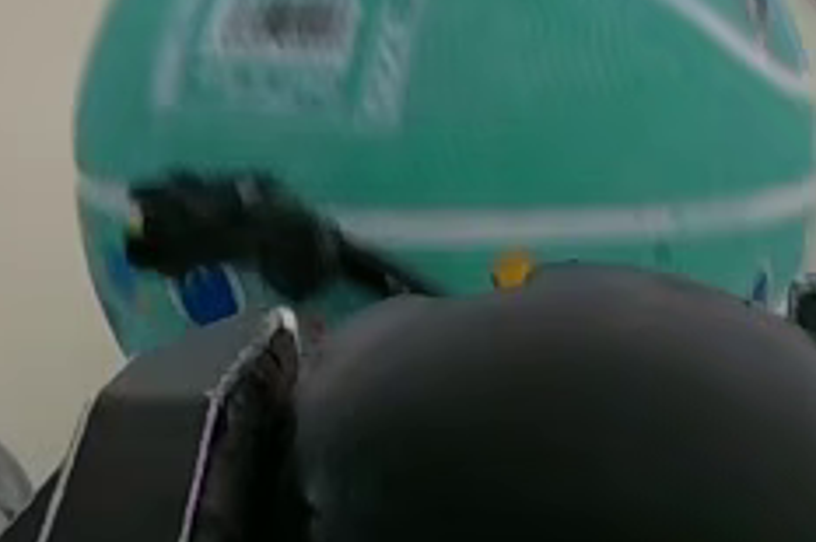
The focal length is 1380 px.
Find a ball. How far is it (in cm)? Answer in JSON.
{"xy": [460, 12], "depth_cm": 25.0}
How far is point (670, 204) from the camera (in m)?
0.26
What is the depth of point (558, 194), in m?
0.25
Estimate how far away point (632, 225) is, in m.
0.25
